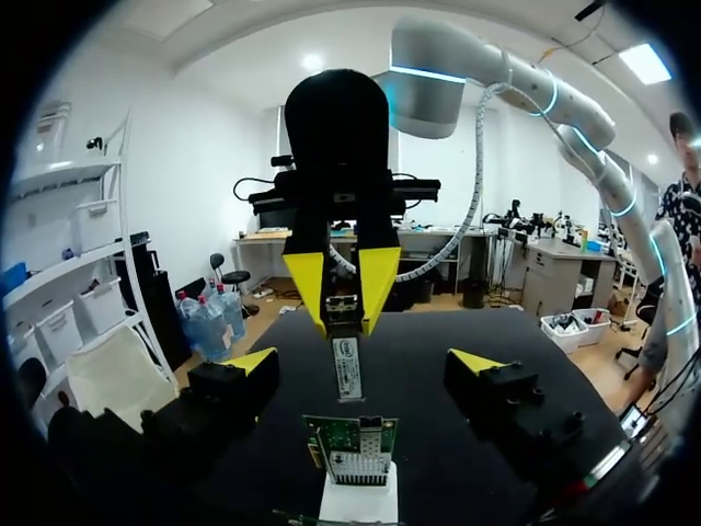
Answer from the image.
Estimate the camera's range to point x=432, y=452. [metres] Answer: 0.210 metres
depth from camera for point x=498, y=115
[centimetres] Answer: 213.3 centimetres
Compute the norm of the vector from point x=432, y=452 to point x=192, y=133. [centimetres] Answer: 274.9 centimetres
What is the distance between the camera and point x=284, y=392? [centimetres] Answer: 32.2 centimetres
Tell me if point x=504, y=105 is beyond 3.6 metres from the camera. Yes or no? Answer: no
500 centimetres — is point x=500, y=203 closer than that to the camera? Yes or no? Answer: yes
